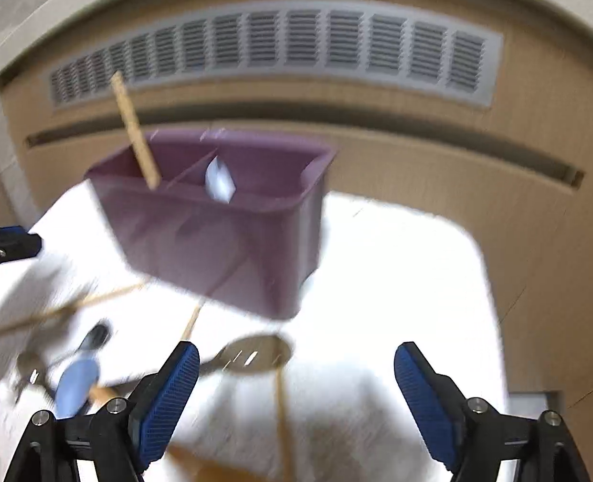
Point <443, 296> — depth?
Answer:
The depth is 22.3 cm.
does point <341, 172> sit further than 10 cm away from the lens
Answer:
yes
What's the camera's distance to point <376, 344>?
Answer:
Maybe 19.2 cm.
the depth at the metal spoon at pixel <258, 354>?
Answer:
It's about 18.5 cm away.
